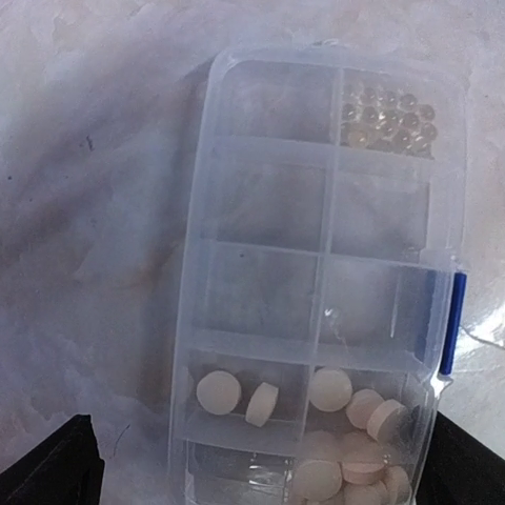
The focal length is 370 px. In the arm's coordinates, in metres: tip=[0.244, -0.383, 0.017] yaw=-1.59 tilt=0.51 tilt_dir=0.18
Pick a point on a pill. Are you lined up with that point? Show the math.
Pill: at (219, 389)
Going straight down, the gripper lands at: (257, 423)
Gap right in the picture ~ -0.011 m
Gap up in the picture ~ 0.012 m
Picture right, in the arm's axes = (cos(yaw), sin(yaw)) = (cos(-1.59), sin(-1.59)) = (-0.019, -1.000)
Picture up, in the arm's axes = (-sin(yaw), cos(yaw)) = (1.000, -0.019)
Move = gap right * picture right + gap up * picture up = -0.011 * (-0.019, -1.000) + 0.012 * (1.000, -0.019) = (0.012, 0.011) m
Goal = tip + move = (0.244, -0.383) + (0.012, 0.011) = (0.256, -0.372) m
Distance to move = sqrt(0.012**2 + 0.011**2) = 0.016 m
Lined up (within 0.02 m)? 0.016 < 0.02, so yes
